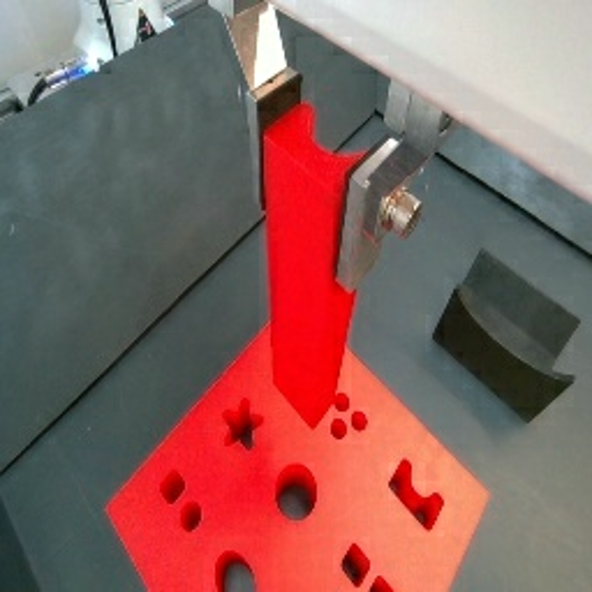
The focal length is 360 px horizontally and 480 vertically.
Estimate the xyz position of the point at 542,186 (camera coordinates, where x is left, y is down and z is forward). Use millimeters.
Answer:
(-349, -116, 494)

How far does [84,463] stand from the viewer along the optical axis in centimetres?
35.8

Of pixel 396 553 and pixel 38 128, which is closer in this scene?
pixel 396 553

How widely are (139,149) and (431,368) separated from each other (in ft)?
1.25

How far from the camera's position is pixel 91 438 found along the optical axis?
1.211ft

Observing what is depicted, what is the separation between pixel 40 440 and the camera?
1.208 feet

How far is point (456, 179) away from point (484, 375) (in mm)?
258

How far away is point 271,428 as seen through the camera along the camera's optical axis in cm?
32.6

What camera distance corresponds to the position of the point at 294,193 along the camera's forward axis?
130mm

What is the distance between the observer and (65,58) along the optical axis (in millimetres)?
584

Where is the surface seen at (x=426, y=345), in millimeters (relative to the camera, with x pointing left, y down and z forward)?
(-161, 41, 422)

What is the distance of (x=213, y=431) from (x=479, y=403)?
0.28 m

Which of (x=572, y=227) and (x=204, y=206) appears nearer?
(x=204, y=206)

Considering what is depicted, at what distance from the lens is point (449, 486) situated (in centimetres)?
30.5

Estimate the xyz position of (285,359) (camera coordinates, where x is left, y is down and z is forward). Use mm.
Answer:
(2, 26, 203)

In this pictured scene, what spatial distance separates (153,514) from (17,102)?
0.53 meters

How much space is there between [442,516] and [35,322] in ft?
1.32

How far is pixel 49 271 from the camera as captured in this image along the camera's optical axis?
0.36 m

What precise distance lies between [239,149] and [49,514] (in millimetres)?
367

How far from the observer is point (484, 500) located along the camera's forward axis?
0.30 m

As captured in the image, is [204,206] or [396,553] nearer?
[396,553]

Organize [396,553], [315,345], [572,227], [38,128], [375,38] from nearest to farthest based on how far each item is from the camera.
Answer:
[375,38] < [315,345] < [396,553] < [38,128] < [572,227]

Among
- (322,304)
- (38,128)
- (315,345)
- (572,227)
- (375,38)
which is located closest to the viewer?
(375,38)
